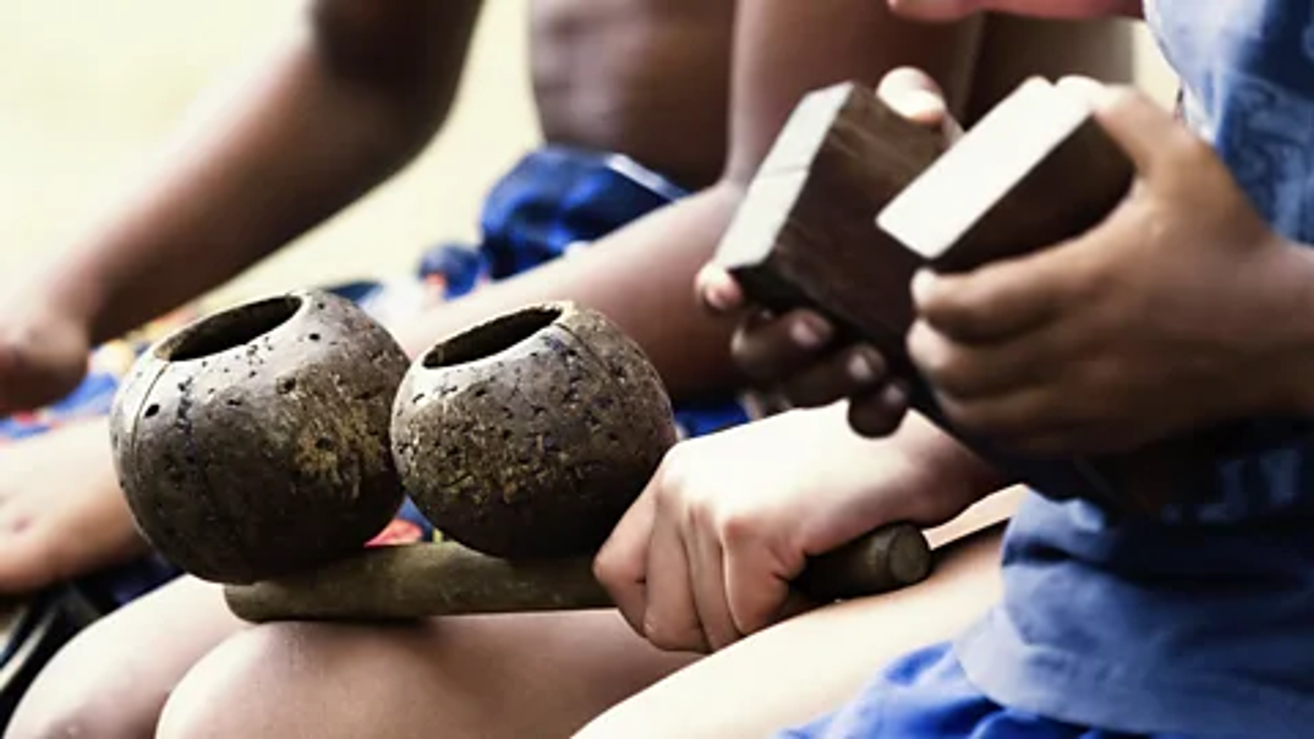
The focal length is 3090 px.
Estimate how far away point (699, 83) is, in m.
1.79
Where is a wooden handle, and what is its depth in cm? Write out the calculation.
Position in the image: (532, 584)
Edges: (225, 595), (926, 562)
Apparent span = sqrt((926 - 225)^2 + (595 - 562)^2) = 702 px
Real span ≈ 31.0 cm
Depth = focal length * real span / apparent span = 3090 * 31.0 / 702 = 136.5 cm
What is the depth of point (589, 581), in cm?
134.2
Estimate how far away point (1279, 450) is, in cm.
113.5
